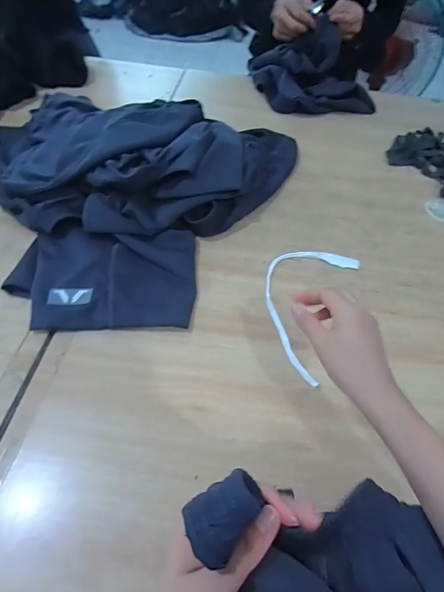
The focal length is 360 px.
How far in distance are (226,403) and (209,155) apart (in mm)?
382

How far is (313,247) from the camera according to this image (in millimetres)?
599

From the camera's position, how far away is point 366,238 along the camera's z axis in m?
0.621

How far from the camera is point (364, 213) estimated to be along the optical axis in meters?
0.662

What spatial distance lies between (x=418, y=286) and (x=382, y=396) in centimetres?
33.0

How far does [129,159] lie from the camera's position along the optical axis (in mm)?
561

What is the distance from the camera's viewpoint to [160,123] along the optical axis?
1.981 feet

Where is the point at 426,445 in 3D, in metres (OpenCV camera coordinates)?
(0.159, 0.117, 0.281)

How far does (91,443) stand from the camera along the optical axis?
0.393 m

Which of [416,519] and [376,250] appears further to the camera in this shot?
[376,250]

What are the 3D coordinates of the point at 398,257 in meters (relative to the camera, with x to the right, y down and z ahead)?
(0.294, -0.065, 0.598)

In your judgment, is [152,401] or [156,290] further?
[156,290]

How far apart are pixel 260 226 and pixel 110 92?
1.987 ft

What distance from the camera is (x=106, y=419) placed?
1.328 ft

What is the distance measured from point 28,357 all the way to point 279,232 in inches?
16.62

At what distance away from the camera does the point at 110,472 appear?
14.87 inches

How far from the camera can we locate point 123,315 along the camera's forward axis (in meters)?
0.485

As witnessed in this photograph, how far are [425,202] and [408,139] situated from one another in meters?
0.198

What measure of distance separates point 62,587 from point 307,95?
97.5 centimetres

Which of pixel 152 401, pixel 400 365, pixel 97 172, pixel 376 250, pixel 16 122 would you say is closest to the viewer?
pixel 152 401

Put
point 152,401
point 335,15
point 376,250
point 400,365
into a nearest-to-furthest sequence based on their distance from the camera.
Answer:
1. point 152,401
2. point 400,365
3. point 376,250
4. point 335,15

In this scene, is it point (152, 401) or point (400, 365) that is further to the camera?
point (400, 365)

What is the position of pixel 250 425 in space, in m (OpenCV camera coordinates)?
(0.034, 0.152, 0.424)
